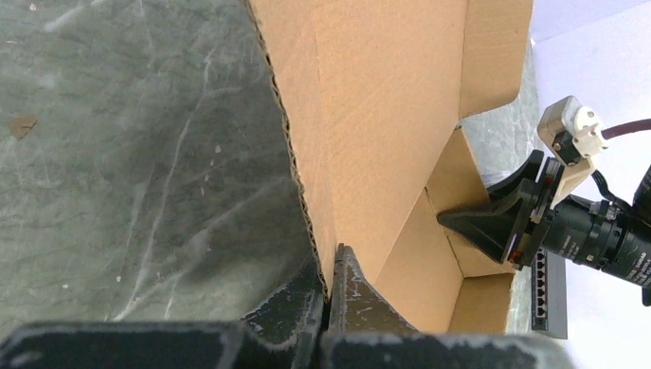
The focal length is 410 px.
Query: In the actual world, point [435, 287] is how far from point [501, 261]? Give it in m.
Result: about 0.070 m
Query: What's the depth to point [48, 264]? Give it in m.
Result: about 0.194 m
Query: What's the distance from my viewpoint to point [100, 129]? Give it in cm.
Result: about 21.9 cm
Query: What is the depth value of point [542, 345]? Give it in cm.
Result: about 3.2 cm
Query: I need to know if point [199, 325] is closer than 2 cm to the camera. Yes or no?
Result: no
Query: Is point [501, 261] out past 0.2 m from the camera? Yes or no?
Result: yes
